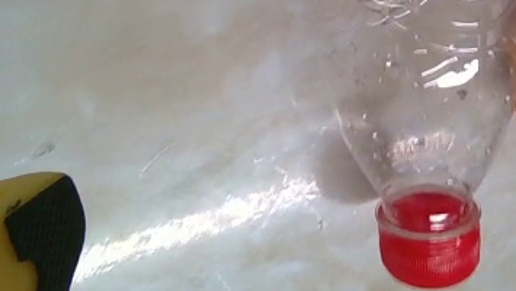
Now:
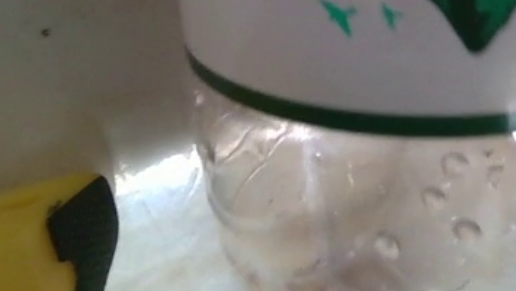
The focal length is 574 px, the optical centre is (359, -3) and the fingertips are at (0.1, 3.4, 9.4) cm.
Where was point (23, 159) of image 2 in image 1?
[207, 38]
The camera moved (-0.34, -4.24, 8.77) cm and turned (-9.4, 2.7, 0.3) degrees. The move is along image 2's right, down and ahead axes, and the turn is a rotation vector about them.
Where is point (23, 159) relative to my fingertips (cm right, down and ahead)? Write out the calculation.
In image 1: (207, 38)
Lens distortion: small
Corrected for the turn = (207, 38) rotated by (9.4, -2.7, -0.3) degrees = (177, -56)
Shift in y = -56 - 159 = -215 px
Pixels from centre = -56 - (-3) = -53 px
Depth = (focal length * move down - pixels from centre * move ahead) / shift = (574 * (-4.24) - (-53) * 8.77) / (-215) = (-2433.76 - (-464.81)) / (-215) = -1968.95 / (-215) = 9.2 cm
Right of the camera = (x - centre x) * depth / focal length = (23 - 359) * 9.2 / 574 = -5.4 cm
Down from the camera = (y - centre y) * depth / focal length = (159 - (-3)) * 9.2 / 574 = 2.6 cm
Offset = (right, down, depth) - fingertips = (-5.4, 2.6, 9.2) - (0.1, 3.4, 9.4) = (-5.5, -0.8, -0.2) cm
Between the fingers? no
